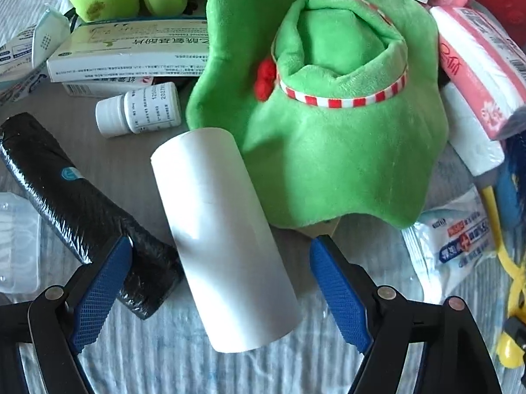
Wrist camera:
How wide does the hand have to open to take the white roll at pixel (223, 241)?
(A) 0.091 metres
(B) 0.041 metres
(C) 0.199 metres
Answer: B
In three-dimensional space, how far apart are the green plush at pixel (315, 128) and the black roll at pixel (84, 207)?
(A) 0.068 metres
(B) 0.125 metres
Answer: B
